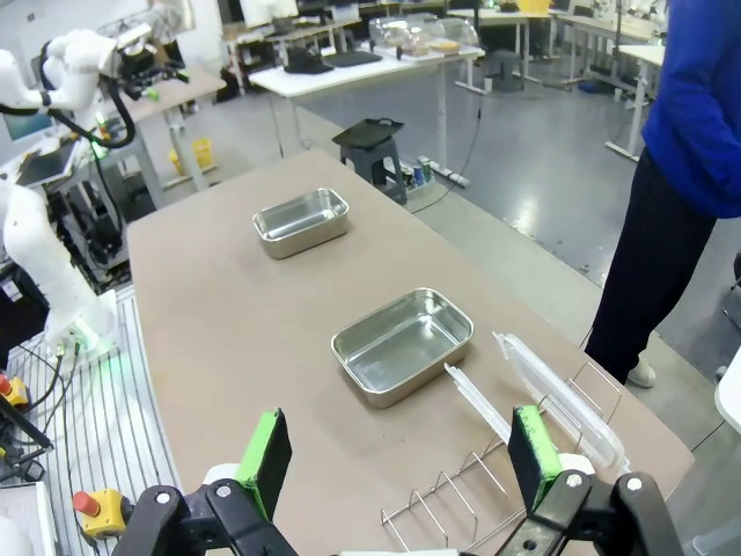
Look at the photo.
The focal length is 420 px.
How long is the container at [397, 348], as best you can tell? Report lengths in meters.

0.19

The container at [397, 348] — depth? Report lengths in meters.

0.63

